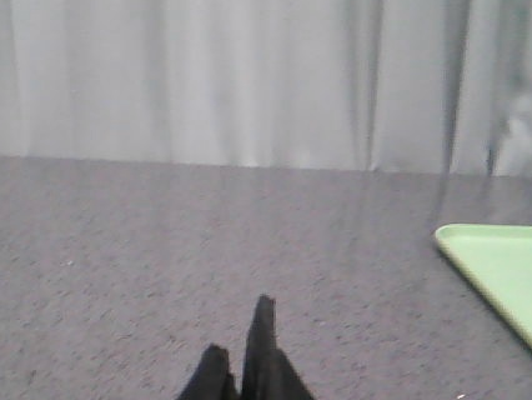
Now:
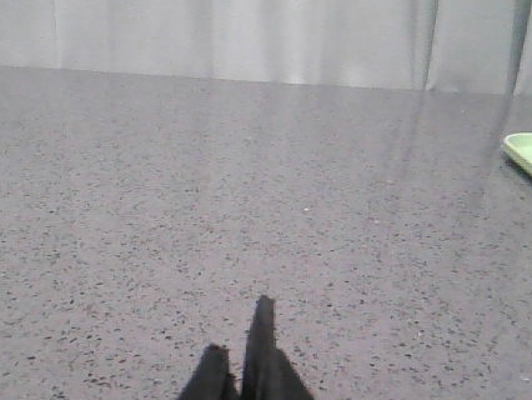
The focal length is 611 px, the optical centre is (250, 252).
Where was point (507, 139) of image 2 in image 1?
[438, 231]
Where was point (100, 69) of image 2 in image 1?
[66, 154]
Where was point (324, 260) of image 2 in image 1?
hidden
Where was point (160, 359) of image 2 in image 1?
out of view
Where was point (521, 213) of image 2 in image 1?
[449, 309]
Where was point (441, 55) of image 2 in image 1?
[383, 139]
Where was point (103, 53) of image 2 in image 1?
[68, 139]
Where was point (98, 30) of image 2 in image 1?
[63, 119]
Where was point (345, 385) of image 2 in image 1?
out of view
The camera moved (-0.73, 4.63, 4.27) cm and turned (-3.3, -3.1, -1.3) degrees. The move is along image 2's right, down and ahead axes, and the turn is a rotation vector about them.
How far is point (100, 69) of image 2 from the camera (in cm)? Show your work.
Same point in image 1: (66, 154)
Lens distortion: small
Without the rotation = (66, 154) rotated by (3.3, 3.1, 1.3) degrees = (102, 115)
Shift in y = 115 - 69 = 46 px
Pixels from centre = 115 - 252 = -137 px
Depth = (focal length * move down - pixels from centre * move ahead) / shift = (611 * 4.63 - (-137) * 4.27) / 46 = (2828.93 - (-584.99)) / 46 = 3413.92 / 46 = 74.2 cm
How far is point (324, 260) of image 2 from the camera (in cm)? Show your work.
Same point in image 1: hidden, so can't triangulate
Depth by eye: about 33.3 cm
